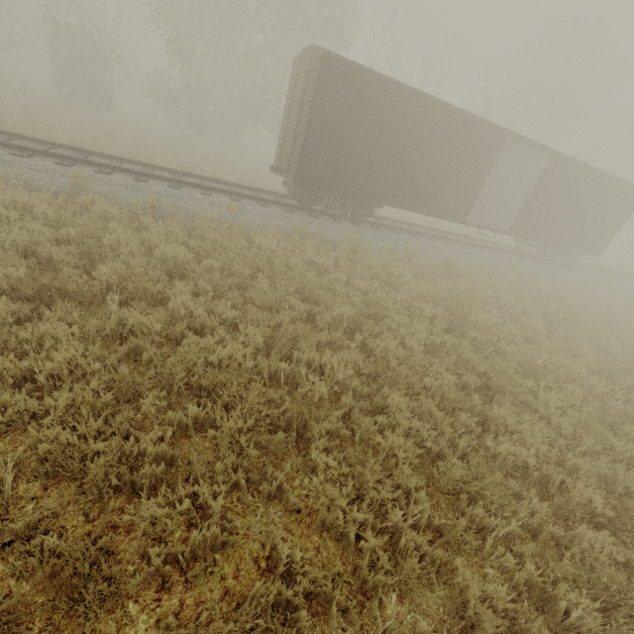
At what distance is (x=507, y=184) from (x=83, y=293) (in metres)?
20.2

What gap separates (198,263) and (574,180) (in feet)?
55.2

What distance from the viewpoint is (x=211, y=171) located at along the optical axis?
14836 millimetres

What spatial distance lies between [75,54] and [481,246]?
26.5m

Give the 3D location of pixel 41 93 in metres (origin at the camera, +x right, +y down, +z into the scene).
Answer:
(-19.49, -15.78, 22.39)

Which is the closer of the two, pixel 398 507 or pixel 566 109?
pixel 398 507

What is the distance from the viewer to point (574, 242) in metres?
16.8

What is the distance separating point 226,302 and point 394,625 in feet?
17.0

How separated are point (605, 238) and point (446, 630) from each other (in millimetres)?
21677

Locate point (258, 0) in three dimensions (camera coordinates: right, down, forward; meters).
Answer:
(-4.27, -22.95, 22.98)

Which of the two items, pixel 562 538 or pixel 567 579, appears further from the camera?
pixel 562 538

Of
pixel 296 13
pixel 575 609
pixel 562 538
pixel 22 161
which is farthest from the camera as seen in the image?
pixel 296 13

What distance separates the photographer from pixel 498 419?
17.3ft

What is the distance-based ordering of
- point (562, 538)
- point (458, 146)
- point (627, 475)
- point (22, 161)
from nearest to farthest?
1. point (562, 538)
2. point (627, 475)
3. point (22, 161)
4. point (458, 146)

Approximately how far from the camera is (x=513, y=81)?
29922 mm

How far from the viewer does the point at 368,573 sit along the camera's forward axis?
2879 millimetres

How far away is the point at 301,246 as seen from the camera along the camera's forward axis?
10047mm

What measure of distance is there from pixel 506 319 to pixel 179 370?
9.50 meters

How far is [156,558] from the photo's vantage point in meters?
2.59

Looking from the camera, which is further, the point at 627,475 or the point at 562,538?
the point at 627,475

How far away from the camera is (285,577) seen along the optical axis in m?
2.94

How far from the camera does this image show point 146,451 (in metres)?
3.49
